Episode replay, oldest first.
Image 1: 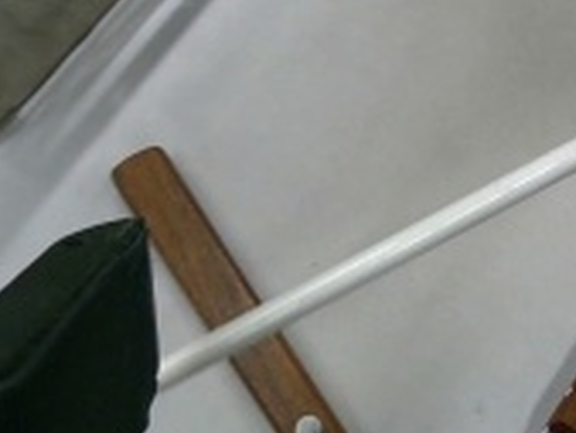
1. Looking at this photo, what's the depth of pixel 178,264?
193 mm.
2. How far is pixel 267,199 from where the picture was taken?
209 mm.
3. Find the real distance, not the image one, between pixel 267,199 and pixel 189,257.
29 mm.
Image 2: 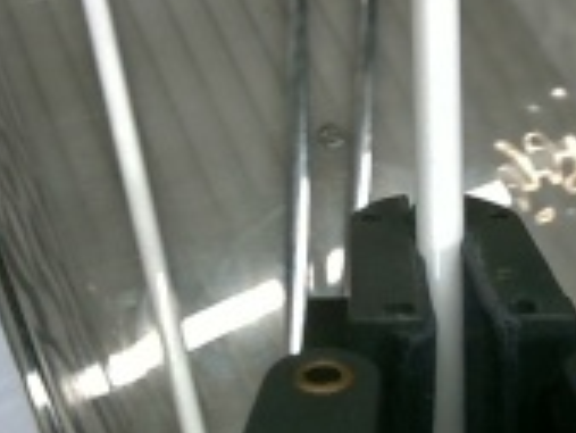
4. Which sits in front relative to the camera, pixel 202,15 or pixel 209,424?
Pixel 209,424.
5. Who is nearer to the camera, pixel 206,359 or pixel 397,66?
Pixel 206,359.
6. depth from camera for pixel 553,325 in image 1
187 mm.
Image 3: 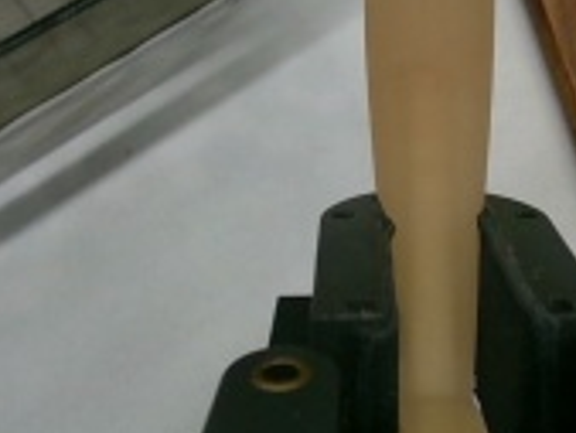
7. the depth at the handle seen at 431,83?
85 mm.
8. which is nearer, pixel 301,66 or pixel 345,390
Pixel 345,390.
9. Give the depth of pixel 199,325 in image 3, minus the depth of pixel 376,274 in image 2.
93 mm.
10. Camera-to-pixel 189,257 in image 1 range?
194 mm.
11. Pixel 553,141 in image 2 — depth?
206 mm.
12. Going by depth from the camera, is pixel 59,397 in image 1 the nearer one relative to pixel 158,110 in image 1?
Yes.
